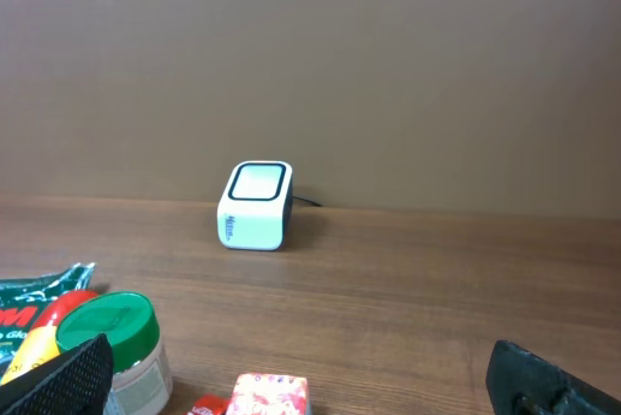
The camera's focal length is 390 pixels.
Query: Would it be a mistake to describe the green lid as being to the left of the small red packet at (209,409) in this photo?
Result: no
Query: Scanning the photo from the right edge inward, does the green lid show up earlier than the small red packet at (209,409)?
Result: no
